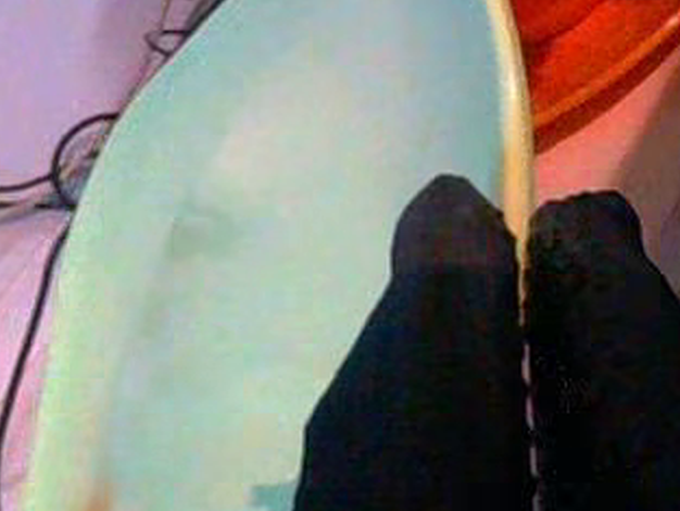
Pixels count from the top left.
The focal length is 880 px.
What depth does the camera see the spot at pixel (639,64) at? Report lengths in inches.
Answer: The camera is 11 inches from the spot at pixel (639,64).
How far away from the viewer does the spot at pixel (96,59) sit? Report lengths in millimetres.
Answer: Roughly 774 millimetres from the viewpoint.
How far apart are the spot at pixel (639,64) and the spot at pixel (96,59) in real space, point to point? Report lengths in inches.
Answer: My estimate is 23 inches.
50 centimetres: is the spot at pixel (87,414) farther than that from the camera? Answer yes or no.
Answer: No
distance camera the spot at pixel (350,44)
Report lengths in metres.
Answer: I'd estimate 0.18 metres.
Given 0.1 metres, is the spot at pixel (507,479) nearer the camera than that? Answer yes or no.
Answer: Yes
